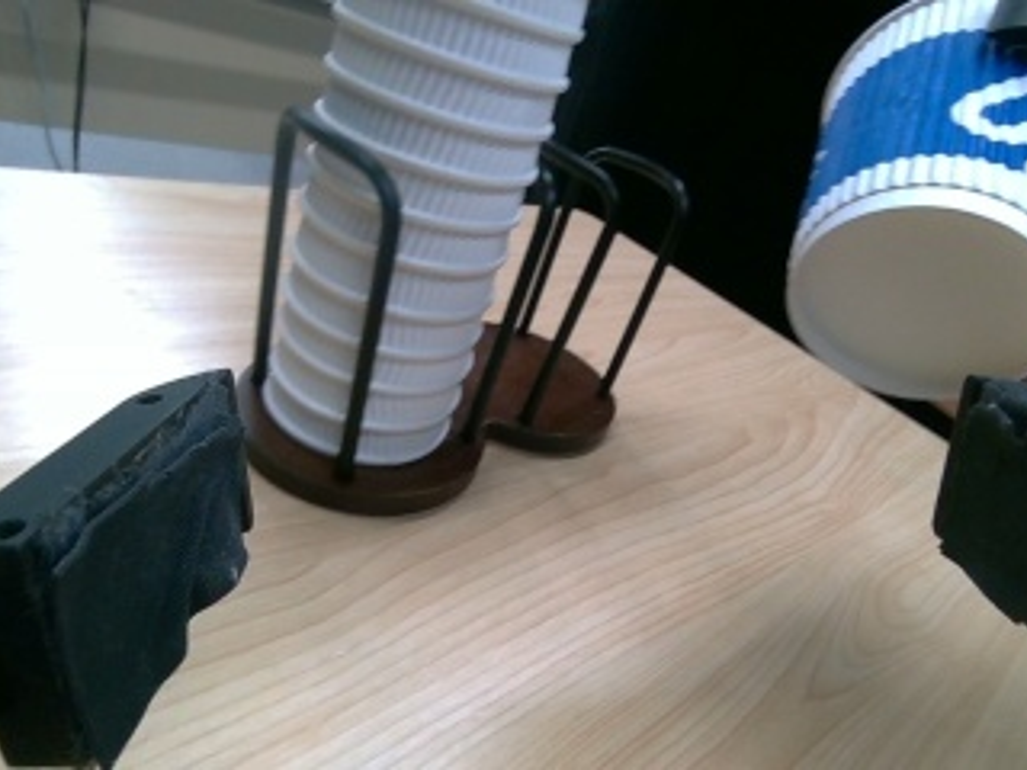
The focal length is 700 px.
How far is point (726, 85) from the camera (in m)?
1.153
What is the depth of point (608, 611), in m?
0.262
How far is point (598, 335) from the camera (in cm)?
48.2
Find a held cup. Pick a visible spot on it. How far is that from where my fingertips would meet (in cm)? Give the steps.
Where the fingertips would meet: pixel (579, 431), depth ≈ 11.4 cm
Held cup: pixel (948, 206), depth ≈ 13.9 cm
Ahead = object depth - fingertip depth = 13.9 - 11.4 = 2.5 cm
Right of the fingertips ≈ 7.7 cm
Down from the fingertips ≈ -4.3 cm
Total distance = √(ahead² + right² + down²) = √(2.5² + 7.7² + (-4.3)²) = 9.2 cm
